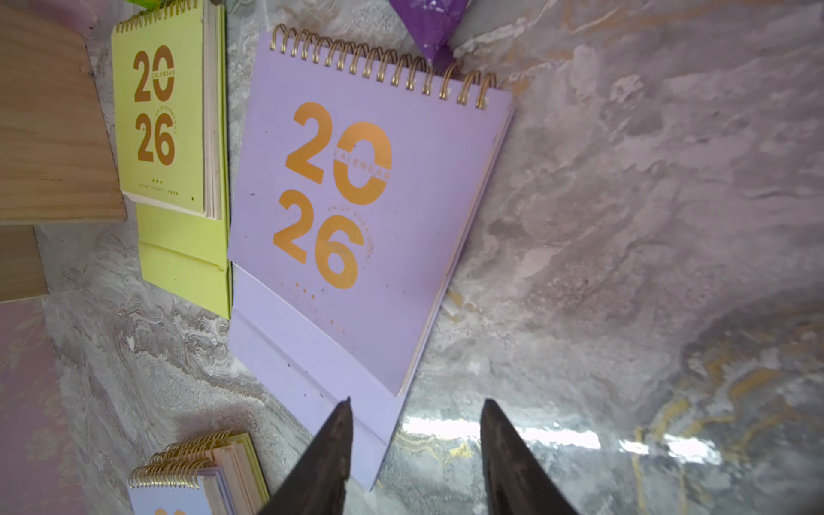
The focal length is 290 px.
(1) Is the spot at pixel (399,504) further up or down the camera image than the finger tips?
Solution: Down
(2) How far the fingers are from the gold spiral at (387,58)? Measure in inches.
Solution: Approximately 5.4 inches
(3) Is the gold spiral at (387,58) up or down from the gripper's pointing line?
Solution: Up
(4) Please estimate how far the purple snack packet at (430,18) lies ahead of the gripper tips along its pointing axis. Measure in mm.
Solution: Approximately 71 millimeters
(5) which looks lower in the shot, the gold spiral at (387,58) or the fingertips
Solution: The fingertips
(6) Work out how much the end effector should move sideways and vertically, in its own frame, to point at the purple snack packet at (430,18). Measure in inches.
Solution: 0.2 inches right and 4.4 inches up
